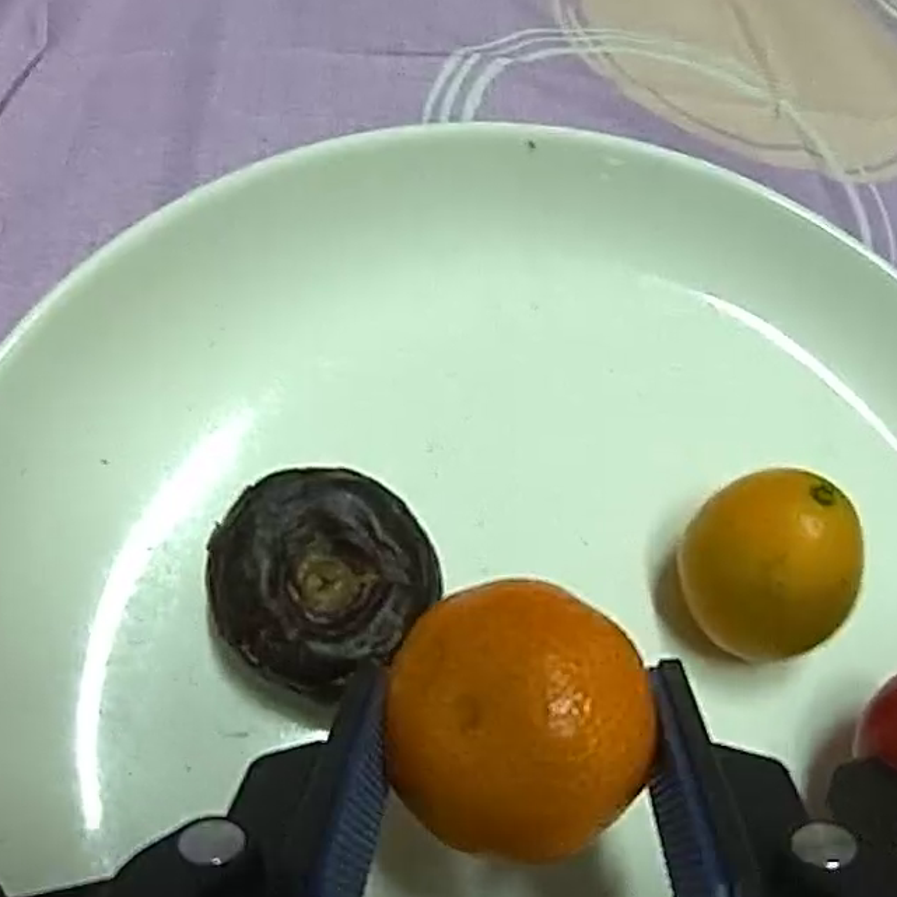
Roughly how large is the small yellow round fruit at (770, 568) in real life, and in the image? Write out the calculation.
Real size ≈ 3.5 cm
Edges: (770, 469), (770, 658)
Apparent size = 658 − 469 = 189 px
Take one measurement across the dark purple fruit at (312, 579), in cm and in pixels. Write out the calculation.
Real size ≈ 3.7 cm
Edges: (247, 660), (386, 488)
Apparent size = √((386 − 247)² + (660 − 488)²) = 221 px
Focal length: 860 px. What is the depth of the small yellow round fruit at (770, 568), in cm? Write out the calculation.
Distance from the camera = focal length × real size / apparent size = 860 × 3.5 / 189 = 15.9 cm
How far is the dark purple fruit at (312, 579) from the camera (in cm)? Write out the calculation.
Distance from the camera = focal length × real size / apparent size = 860 × 3.7 / 221 = 14.4 cm
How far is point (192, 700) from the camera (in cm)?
14.2
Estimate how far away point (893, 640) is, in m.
0.18
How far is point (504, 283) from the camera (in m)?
0.19
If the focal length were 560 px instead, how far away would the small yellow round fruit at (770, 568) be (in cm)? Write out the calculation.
Distance from the camera = focal length × real size / apparent size = 560 × 3.5 / 189 = 10.4 cm
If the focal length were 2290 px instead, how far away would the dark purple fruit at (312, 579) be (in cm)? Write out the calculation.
Distance from the camera = focal length × real size / apparent size = 2290 × 3.7 / 221 = 38.3 cm
